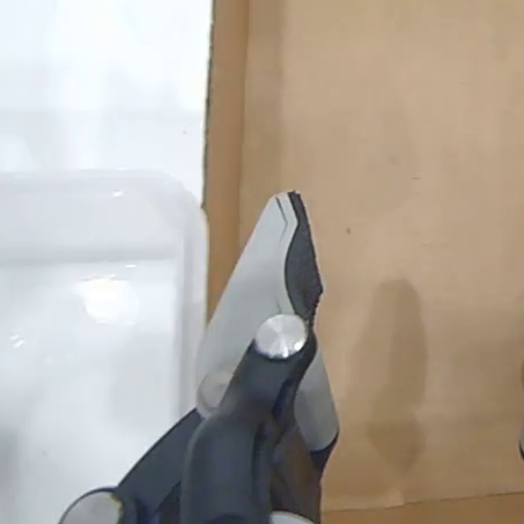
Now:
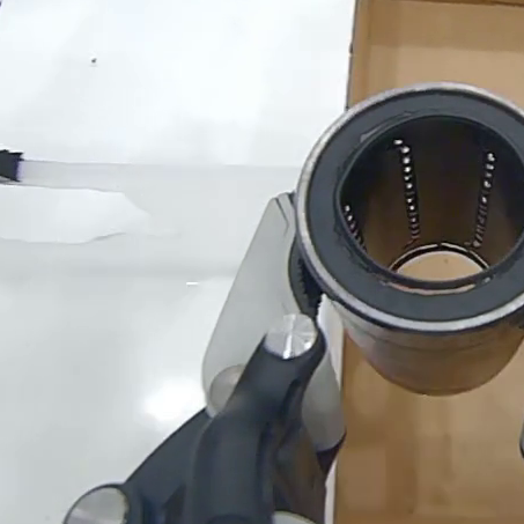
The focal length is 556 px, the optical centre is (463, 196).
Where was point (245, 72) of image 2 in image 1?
out of view
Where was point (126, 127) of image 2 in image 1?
out of view
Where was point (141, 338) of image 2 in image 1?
out of view
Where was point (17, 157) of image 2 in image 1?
out of view
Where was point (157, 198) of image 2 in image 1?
out of view
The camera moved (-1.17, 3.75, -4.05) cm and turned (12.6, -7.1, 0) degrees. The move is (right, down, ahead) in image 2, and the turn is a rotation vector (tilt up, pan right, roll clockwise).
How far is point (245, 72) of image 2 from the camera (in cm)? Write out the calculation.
Match in image 1: out of view, so can't triangulate
Depth ≈ 33.6 cm
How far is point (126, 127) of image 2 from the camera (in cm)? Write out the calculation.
Match in image 1: out of view, so can't triangulate
Depth ≈ 31.1 cm
